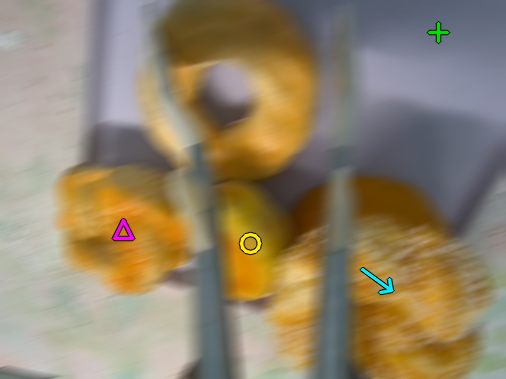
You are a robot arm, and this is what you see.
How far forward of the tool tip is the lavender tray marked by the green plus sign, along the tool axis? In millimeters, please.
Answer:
141 mm.
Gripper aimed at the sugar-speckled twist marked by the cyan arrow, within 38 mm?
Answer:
No.
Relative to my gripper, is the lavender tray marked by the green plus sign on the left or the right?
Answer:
Right.
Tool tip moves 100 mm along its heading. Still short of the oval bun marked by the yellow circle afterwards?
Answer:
No.
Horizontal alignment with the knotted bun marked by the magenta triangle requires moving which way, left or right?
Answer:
Left.
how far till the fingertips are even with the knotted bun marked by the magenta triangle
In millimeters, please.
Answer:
108 mm.
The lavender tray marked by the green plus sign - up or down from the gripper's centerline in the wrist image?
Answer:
Up.
